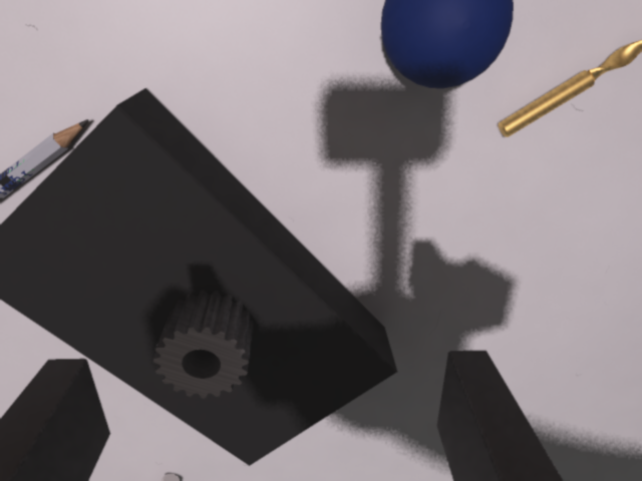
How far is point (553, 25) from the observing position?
0.177 meters

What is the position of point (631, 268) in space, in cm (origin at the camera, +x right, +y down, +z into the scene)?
(15.8, 1.4, 23.2)

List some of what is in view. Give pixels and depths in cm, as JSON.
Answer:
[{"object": "ball", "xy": [444, 38], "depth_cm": 13.8}, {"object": "box", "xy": [168, 245], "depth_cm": 17.3}]

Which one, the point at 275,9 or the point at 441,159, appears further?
the point at 441,159

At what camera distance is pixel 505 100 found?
0.620 ft

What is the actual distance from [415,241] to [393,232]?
1.2 cm

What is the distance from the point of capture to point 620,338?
254mm

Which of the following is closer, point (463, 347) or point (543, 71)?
point (543, 71)

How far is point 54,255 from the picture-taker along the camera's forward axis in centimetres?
17.2

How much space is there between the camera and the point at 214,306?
174mm

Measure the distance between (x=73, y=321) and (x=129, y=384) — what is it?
0.128 ft

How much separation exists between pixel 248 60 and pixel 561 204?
6.07 inches

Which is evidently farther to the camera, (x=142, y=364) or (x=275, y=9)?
(x=142, y=364)

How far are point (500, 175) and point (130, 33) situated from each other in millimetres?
162

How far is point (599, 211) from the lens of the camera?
216 mm

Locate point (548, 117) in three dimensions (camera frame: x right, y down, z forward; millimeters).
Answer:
(96, -52, 193)

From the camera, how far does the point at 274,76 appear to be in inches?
7.07

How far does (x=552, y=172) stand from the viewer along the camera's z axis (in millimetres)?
205
